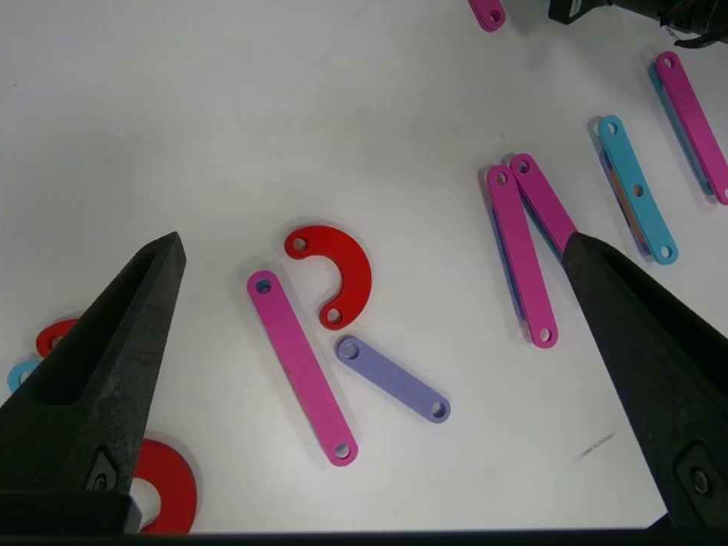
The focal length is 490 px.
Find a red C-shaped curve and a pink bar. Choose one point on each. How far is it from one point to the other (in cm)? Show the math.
Red C-shaped curve: at (325, 241), depth ≈ 31.4 cm
Pink bar: at (292, 347), depth ≈ 29.9 cm
Gap across the image ≈ 6.8 cm
Depth gap = 31.4 − 29.9 = 1.5 cm
Total distance = √(gap across the image² + depth gap²) = √(6.8² + 1.5²) = 7.0 cm
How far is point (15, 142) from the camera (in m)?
0.28
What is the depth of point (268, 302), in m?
0.30
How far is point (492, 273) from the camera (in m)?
0.34
